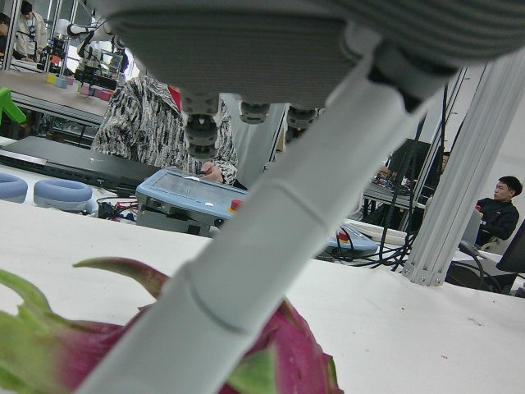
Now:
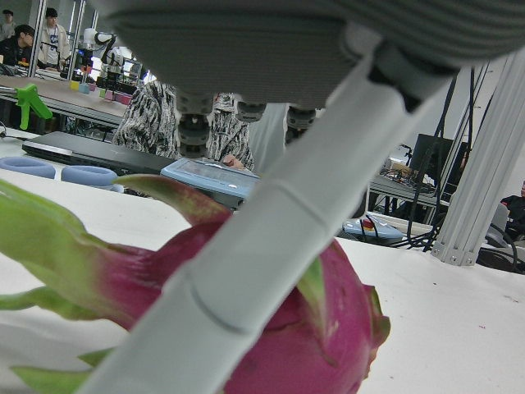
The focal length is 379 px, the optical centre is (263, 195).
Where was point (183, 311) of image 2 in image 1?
on the gripper
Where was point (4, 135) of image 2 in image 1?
out of view
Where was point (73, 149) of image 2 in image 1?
[47, 158]
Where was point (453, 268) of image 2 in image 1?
[421, 289]
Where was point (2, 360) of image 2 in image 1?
out of view
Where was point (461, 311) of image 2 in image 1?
[425, 340]
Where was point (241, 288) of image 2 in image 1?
moved
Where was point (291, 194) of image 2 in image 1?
moved
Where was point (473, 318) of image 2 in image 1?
[437, 347]
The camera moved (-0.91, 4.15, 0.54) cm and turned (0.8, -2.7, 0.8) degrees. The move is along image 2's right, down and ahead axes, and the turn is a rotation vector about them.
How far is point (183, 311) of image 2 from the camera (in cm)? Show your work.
In image 1: it moves with the camera, so can't triangulate
Estimated depth ≈ 6.7 cm
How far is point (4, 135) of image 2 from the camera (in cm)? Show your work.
In image 1: out of view, so can't triangulate
Estimated depth ≈ 92.7 cm
